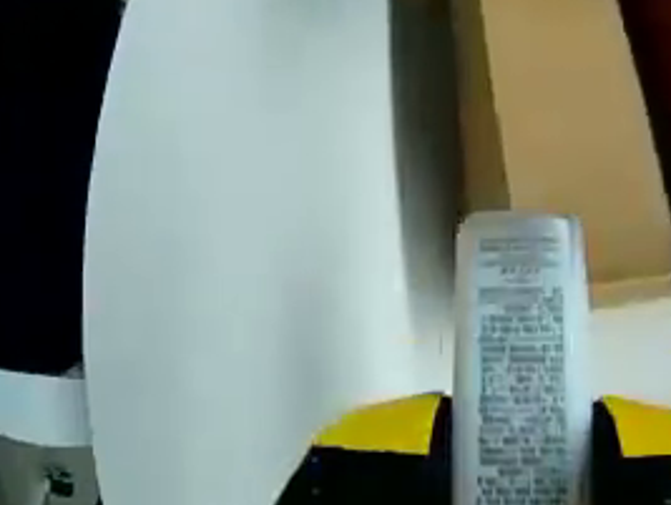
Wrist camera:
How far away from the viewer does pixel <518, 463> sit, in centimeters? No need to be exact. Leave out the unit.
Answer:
10
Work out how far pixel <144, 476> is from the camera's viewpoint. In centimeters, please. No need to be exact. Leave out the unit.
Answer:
25
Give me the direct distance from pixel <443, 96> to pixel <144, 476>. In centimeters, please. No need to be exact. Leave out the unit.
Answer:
27
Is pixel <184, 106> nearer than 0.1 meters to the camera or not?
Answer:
no
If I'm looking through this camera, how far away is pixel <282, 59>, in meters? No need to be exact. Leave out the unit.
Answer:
0.30
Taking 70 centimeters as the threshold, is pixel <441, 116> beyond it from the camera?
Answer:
no
